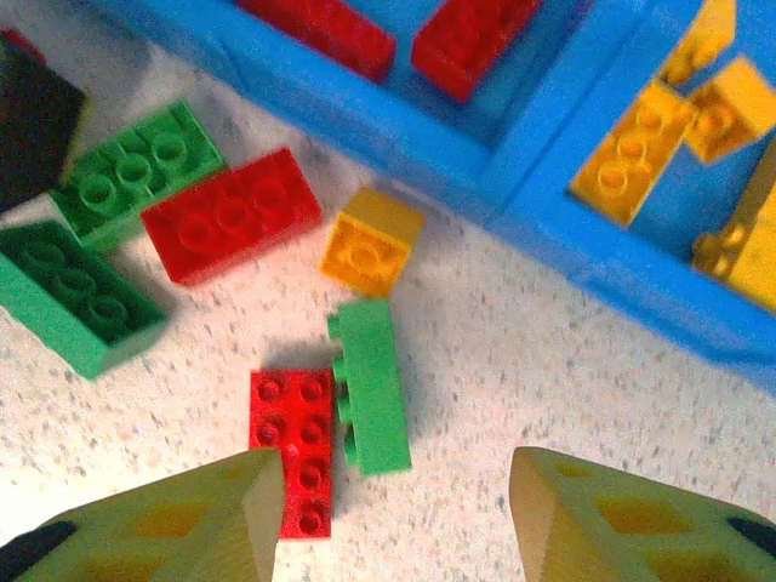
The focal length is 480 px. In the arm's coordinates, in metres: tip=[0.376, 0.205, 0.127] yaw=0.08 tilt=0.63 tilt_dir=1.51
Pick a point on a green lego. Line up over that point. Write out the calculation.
Green lego: at (370, 406)
Going straight down, the gripper lands at: (373, 427)
Offset right in the image ≈ -0.001 m
Offset up in the image ≈ 0.007 m
Image right, in the arm's axes = (cos(yaw), sin(yaw)) = (cos(0.08), sin(0.08)) = (0.997, 0.080)
Image up, in the arm's axes = (-sin(yaw), cos(yaw)) = (-0.080, 0.997)
Move = offset right * image right + offset up * image up = -0.001 * (0.997, 0.080) + 0.007 * (-0.080, 0.997) = (-0.002, 0.007) m
New position = tip + move = (0.376, 0.205) + (-0.002, 0.007) = (0.374, 0.212) m
Length of the move = sqrt((-0.002)^2 + 0.007^2) = 0.007 m
Lined up before moving (within 0.02 m)? 0.007 < 0.02, so yes
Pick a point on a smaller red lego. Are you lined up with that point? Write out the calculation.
Smaller red lego: at (467, 35)
Going straight down, the gripper lands at: (373, 427)
Offset right in the image ≈ 0.040 m
Offset up in the image ≈ 0.158 m
Image right, in the arm's axes = (cos(yaw), sin(yaw)) = (cos(0.08), sin(0.08)) = (0.997, 0.080)
Image up, in the arm's axes = (-sin(yaw), cos(yaw)) = (-0.080, 0.997)
Move = offset right * image right + offset up * image up = 0.040 * (0.997, 0.080) + 0.158 * (-0.080, 0.997) = (0.027, 0.161) m
New position = tip + move = (0.376, 0.205) + (0.027, 0.161) = (0.403, 0.366) m
Length of the move = sqrt(0.027^2 + 0.161^2) = 0.163 m
Lined up (within 0.02 m)? 0.163 >= 0.02, so no
